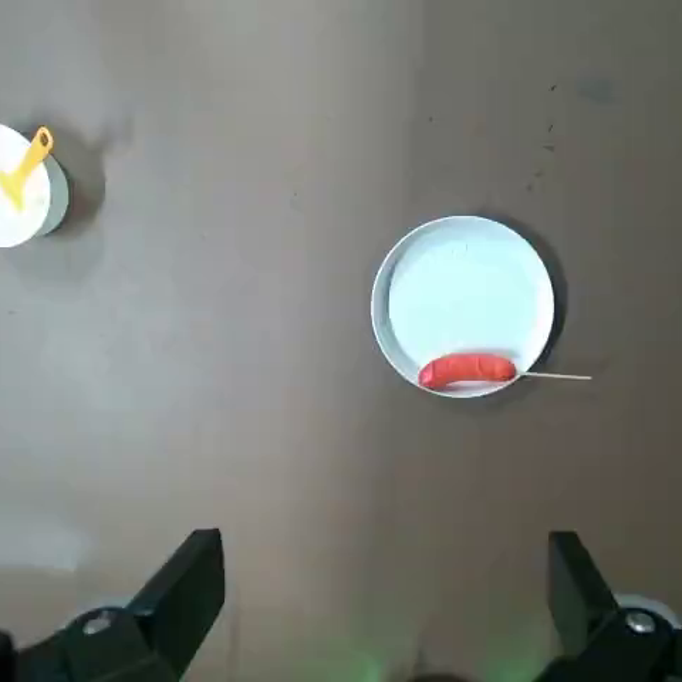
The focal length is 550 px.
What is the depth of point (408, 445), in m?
0.60
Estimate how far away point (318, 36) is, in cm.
53.2
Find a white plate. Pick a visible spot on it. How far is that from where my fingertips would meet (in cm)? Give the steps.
Where the fingertips would meet: pixel (389, 536), depth: about 15.6 cm
White plate: pixel (462, 290), depth: about 56.5 cm
Forward = object depth - fingertip depth = 56.5 - 15.6 = 40.9 cm
Right of the fingertips: about 5.2 cm
Down from the fingertips: about -10.9 cm
Straight-line distance = sqrt(forward^2 + right^2 + down^2) = sqrt(40.9^2 + 5.2^2 + (-10.9)^2) = 42.6 cm
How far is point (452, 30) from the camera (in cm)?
52.5
